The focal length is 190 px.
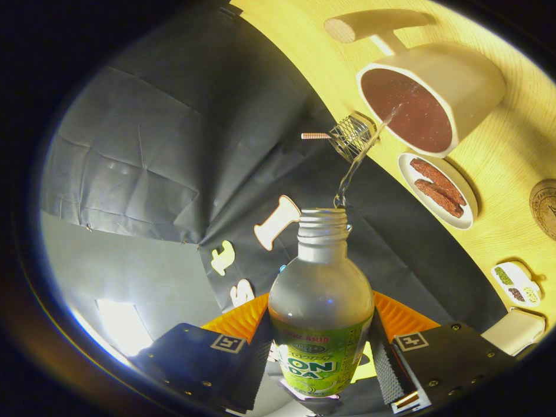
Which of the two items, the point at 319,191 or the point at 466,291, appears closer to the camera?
the point at 466,291

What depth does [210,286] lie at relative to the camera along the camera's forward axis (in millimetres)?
1144

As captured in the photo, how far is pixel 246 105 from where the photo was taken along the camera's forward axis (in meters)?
0.725

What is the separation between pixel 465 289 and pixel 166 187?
1.375m

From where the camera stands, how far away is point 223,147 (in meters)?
0.862

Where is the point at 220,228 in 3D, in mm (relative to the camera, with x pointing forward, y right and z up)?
(1168, -366, -138)

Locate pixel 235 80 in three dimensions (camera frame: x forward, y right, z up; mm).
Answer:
(625, -220, 610)

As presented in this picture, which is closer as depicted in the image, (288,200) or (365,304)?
(365,304)

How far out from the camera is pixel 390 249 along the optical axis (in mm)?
500

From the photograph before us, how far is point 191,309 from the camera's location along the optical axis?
0.969 metres

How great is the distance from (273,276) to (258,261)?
124mm

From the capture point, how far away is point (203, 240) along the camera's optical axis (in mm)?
1280

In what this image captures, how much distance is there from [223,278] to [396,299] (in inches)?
37.20

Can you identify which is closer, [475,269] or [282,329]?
[282,329]

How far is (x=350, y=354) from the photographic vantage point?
0.077m

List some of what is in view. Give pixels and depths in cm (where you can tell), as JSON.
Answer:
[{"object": "small plate", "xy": [438, 190]}, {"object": "bottle", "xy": [320, 313], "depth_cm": 7.8}, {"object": "cup", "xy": [430, 104]}, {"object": "bench", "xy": [528, 136]}, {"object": "thin stream", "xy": [360, 160]}]

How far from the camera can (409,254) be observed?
1.491 feet

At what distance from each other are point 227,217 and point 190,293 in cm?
62.5
